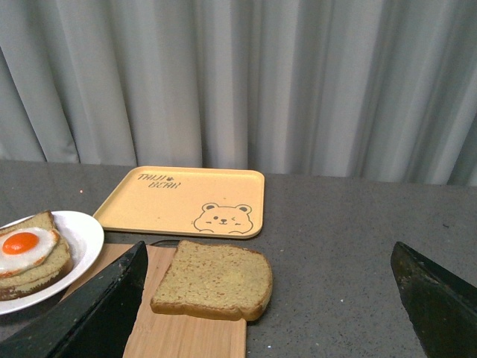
Measured left/right from the fingertips, the bread slice at pixel (219, 281) sits 0.034 m left.
Measured left/right from the fingertips, the fried egg sits 0.310 m left.
Measured left/right from the fingertips, the wooden cutting board at pixel (169, 335) sits 0.089 m left.
The approach-axis offset between the TCP and the fried egg is 0.236 m.
Moving straight along its axis, the tool tip reaches the level of the wooden cutting board at pixel (169, 335) after 0.130 m.
The bread slice at pixel (219, 281) lies at roughly 0.388 m from the camera.
